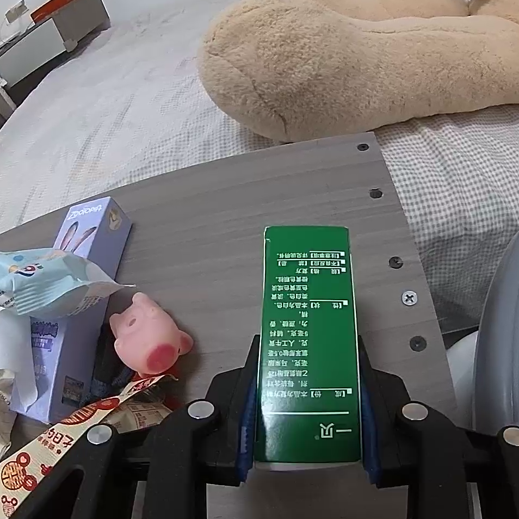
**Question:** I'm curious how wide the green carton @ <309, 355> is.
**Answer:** 1.1 in

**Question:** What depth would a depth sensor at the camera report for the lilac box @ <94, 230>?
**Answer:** 7.1 in

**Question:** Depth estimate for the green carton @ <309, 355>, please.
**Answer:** 3.7 in

